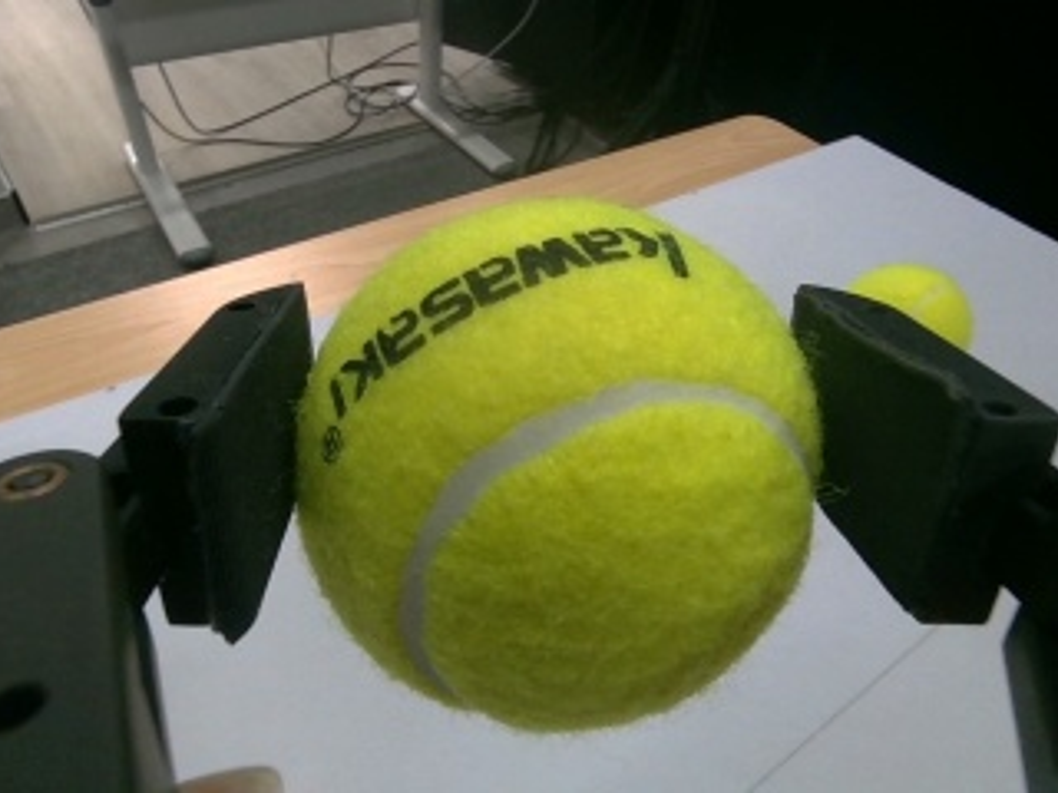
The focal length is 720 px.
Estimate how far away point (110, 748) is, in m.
0.046
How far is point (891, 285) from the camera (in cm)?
35.7
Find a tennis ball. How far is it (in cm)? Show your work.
Position in the image: (914, 289)
Edge pixels: (874, 269), (971, 319)
Size in pixels = √((971 − 874)² + (319 − 269)²) = 109 px
Actual size ≈ 5.1 cm
Depth = focal length × actual size / size in pixels = 720 × 5.1 / 109 = 33.7 cm
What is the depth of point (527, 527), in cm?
6.0
